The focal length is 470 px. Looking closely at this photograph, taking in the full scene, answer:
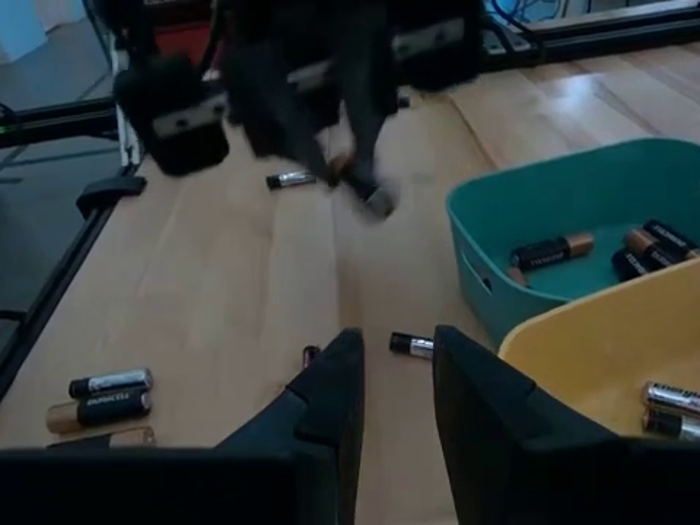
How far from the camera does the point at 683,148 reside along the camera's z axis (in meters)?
0.278

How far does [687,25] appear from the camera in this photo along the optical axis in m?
0.560

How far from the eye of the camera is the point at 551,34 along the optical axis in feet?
1.930

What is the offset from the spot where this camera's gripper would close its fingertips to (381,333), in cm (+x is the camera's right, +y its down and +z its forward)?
(0.8, 2.1, 15.8)

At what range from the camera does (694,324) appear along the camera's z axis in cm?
22.6

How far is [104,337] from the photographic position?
0.956 feet

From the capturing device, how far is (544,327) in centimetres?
18.6

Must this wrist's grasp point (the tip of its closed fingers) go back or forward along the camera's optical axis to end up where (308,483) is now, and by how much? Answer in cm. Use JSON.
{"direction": "back", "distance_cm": 6.3}

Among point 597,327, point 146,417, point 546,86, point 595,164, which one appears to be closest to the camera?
point 597,327

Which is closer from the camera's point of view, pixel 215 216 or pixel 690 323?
pixel 690 323

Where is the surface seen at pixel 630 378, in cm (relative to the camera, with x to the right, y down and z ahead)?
(13.1, 5.4, 22.1)

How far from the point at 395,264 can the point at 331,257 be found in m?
0.045

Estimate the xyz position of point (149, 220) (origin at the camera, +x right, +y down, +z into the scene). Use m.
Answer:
(-0.169, -0.035, 0.396)

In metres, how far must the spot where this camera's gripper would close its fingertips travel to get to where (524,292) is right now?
0.116

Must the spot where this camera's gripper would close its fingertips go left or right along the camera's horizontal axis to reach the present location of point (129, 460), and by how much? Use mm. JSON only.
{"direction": "left", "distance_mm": 26}

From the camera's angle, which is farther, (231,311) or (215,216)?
(215,216)

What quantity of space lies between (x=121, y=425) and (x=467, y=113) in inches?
16.28

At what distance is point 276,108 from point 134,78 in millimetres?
70

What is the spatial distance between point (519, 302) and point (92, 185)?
40.8 centimetres

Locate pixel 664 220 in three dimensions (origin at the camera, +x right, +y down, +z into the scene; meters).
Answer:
(0.195, -0.026, 0.295)

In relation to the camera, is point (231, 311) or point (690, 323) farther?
point (231, 311)

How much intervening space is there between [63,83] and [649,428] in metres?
3.786

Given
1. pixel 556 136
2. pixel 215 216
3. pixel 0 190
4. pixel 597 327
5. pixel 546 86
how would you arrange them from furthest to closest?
pixel 0 190, pixel 546 86, pixel 556 136, pixel 215 216, pixel 597 327

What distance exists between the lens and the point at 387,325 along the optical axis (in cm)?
27.2

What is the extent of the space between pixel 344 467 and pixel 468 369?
2.7 cm

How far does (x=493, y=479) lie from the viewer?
6.9cm

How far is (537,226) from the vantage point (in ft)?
1.010
